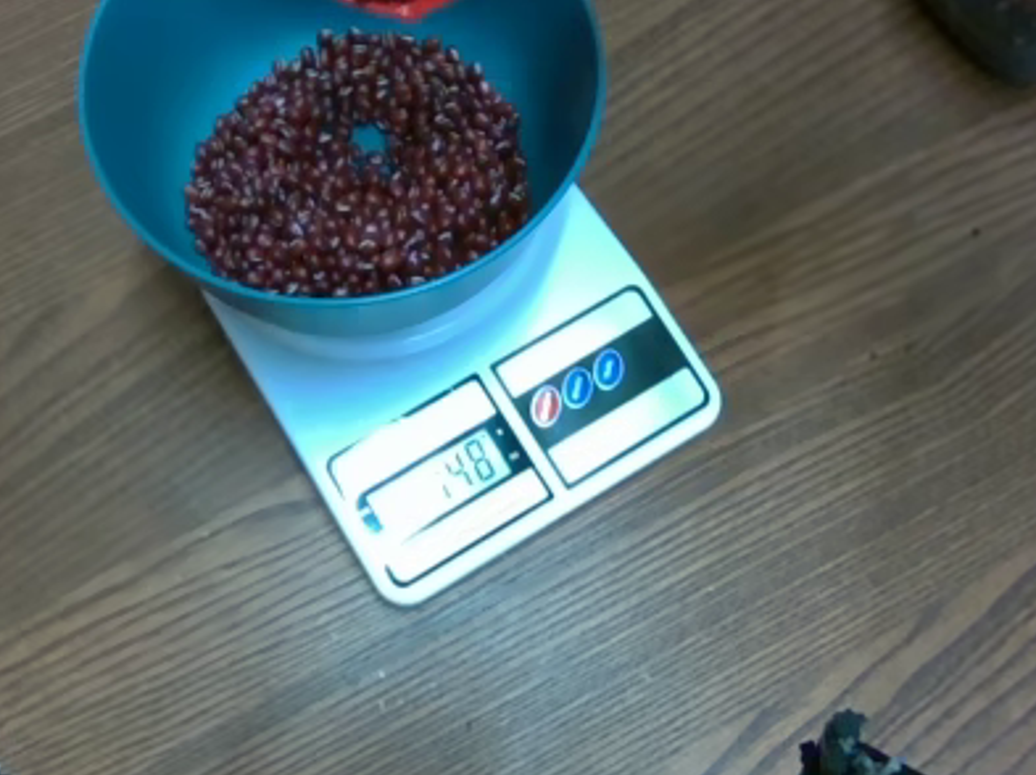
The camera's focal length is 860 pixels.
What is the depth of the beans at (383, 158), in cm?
32.6
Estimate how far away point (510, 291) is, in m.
0.331
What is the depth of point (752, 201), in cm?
36.9
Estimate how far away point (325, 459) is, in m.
0.321
